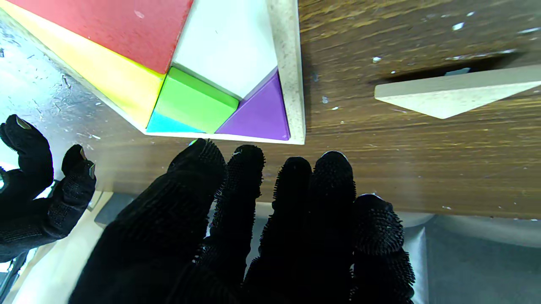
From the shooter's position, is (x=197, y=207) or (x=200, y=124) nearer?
(x=197, y=207)

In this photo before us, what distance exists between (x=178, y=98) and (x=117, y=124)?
135mm

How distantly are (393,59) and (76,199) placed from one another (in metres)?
0.23

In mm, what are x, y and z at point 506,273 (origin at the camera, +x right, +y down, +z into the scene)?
(316, 147, 294)

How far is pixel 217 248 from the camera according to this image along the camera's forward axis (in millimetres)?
108

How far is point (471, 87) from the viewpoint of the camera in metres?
0.10

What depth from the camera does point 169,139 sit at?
0.857 feet

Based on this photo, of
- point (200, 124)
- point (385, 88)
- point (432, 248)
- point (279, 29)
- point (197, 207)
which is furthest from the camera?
point (432, 248)

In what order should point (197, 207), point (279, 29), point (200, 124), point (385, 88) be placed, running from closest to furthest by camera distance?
point (197, 207)
point (279, 29)
point (385, 88)
point (200, 124)

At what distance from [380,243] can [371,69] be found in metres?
0.09

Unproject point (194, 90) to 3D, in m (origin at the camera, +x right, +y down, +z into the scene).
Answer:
(-0.045, -0.046, 0.149)

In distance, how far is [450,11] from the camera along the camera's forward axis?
8.8cm

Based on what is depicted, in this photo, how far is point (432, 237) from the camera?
342 millimetres

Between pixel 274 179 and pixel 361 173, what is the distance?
4.61 inches

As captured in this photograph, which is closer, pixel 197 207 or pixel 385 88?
pixel 197 207

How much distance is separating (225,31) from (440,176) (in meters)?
0.23

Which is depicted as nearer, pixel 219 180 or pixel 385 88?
pixel 219 180

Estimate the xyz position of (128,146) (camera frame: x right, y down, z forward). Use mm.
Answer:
(-187, -20, 317)

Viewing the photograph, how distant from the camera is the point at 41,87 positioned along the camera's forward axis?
0.21m

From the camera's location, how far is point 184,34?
118 millimetres

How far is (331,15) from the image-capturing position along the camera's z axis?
10.0 centimetres

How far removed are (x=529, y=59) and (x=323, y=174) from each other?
0.10 m

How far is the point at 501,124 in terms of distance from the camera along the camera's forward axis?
139 mm
